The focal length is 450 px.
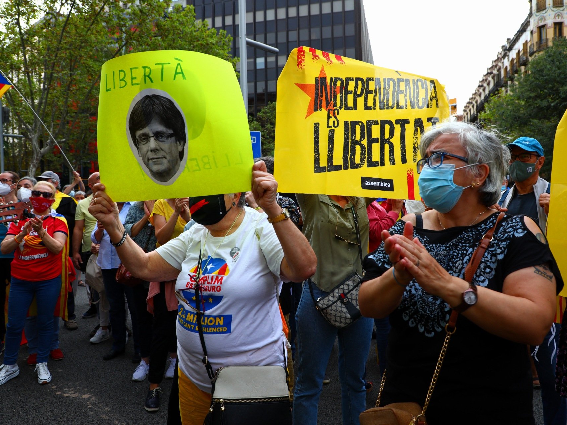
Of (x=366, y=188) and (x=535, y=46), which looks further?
(x=535, y=46)

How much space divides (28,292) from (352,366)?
138 inches

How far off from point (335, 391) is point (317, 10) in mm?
47733

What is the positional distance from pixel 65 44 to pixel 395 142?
51.0ft

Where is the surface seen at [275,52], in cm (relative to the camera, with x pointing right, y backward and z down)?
(-20, -1084, -383)

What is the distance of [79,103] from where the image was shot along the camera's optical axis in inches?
767

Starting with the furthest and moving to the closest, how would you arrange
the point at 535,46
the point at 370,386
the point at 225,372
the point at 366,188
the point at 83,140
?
the point at 535,46
the point at 83,140
the point at 370,386
the point at 366,188
the point at 225,372

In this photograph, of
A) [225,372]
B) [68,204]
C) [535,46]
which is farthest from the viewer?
[535,46]

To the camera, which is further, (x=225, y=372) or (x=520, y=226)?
(x=225, y=372)

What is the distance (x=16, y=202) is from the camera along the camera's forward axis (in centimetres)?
451

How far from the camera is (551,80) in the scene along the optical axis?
73.8ft

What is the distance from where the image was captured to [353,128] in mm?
2998

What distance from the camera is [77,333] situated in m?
6.28

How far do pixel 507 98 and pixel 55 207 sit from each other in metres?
28.4

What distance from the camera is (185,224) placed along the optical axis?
171 inches

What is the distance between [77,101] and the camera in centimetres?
1929

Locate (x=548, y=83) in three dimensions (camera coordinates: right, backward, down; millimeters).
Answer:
(13467, -22763, -6546)

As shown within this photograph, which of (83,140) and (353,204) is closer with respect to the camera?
(353,204)

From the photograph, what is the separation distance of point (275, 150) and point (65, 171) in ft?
121

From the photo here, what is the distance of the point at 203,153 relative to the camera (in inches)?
74.6

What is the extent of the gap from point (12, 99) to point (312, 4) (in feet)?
119

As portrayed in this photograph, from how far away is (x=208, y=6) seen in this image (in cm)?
4905

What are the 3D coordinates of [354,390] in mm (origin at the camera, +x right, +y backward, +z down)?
(475, -3002, 1186)
